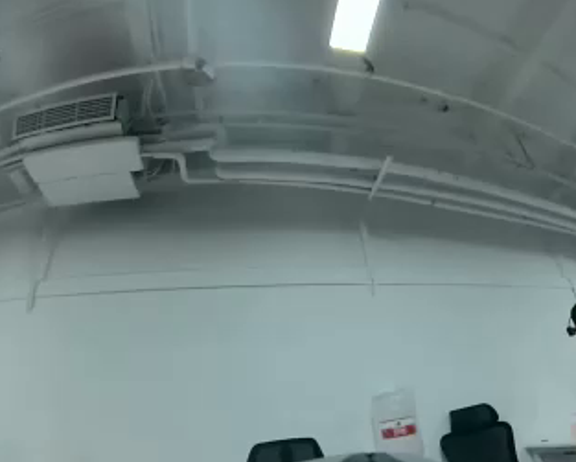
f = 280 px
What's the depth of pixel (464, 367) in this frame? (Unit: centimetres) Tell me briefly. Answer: From where the picture was taken, pixel (464, 367) is about 144.2 centimetres away.
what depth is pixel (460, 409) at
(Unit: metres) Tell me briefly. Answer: The depth of pixel (460, 409) is 1.204 metres.
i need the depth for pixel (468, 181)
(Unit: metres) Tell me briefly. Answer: From where the picture was taken, pixel (468, 181) is about 1.809 metres away.
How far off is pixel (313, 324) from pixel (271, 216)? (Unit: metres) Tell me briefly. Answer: From pixel (271, 216) to pixel (313, 324) it is 0.928 metres.
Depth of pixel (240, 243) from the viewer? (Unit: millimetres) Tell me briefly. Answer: Looking through the camera, pixel (240, 243) is about 2055 millimetres away.
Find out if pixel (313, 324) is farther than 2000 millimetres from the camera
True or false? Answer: False.
